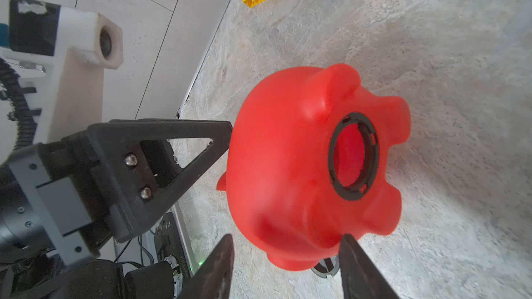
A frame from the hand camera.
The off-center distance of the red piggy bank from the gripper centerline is 0.008 metres to the right.
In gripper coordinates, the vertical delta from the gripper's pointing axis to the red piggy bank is 0.028 metres up.
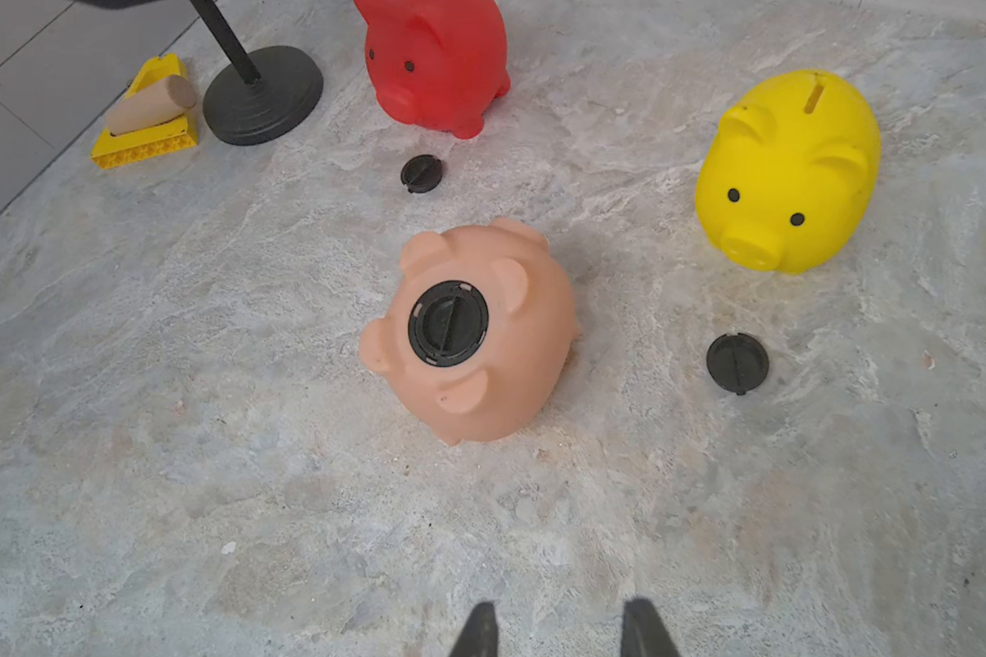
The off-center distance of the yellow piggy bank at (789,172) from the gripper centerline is 0.123 metres to the right.
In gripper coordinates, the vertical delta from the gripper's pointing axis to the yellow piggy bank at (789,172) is 0.016 metres up.
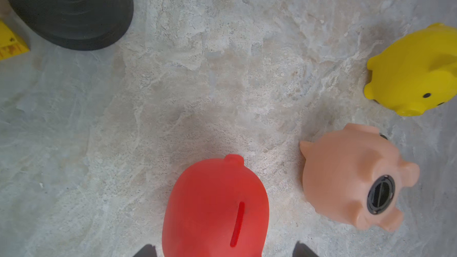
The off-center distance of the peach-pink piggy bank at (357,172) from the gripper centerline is 0.139 metres to the right.
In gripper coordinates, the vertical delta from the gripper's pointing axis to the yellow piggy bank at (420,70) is 0.076 metres up.
